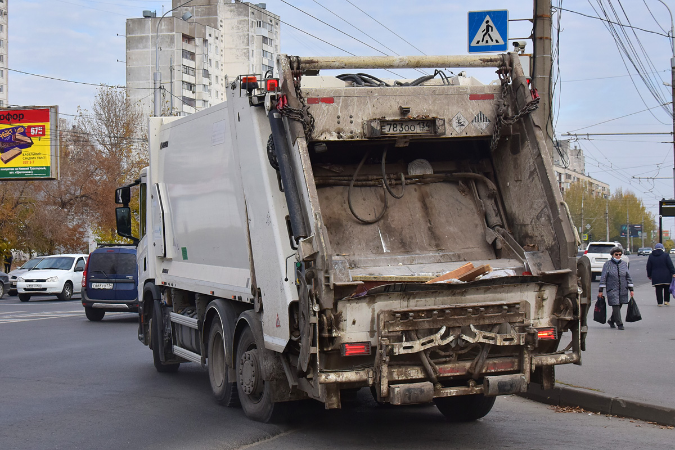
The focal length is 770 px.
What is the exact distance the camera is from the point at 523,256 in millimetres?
6531

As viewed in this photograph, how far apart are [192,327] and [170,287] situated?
1.07m

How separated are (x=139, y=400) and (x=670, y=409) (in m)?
5.21

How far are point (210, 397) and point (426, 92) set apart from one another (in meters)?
4.06

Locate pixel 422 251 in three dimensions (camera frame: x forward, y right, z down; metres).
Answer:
(6.85, 0.76, 0.23)

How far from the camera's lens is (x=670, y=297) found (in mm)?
23094

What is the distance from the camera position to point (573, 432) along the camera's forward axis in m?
6.61

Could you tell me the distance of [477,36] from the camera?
34.8ft

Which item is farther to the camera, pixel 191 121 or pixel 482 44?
pixel 482 44

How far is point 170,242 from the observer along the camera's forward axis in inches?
366

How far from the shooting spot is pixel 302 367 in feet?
18.2

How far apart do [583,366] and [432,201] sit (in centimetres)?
352

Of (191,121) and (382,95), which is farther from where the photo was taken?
(191,121)

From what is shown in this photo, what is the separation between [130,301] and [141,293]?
7.46m

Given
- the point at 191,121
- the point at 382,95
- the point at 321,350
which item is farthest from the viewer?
the point at 191,121

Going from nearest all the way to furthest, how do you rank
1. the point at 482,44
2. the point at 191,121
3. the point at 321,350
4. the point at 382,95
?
1. the point at 321,350
2. the point at 382,95
3. the point at 191,121
4. the point at 482,44

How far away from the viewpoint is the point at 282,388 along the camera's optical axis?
634 cm

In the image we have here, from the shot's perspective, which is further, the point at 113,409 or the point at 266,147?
the point at 113,409

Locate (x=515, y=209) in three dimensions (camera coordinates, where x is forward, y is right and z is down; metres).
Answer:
(6.84, 1.59, -0.14)

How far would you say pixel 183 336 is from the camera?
8.84 meters

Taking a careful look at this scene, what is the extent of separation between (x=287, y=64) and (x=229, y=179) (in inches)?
54.8

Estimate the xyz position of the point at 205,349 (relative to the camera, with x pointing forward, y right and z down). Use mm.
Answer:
(7988, -1373, 1297)

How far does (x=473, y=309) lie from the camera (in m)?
5.73
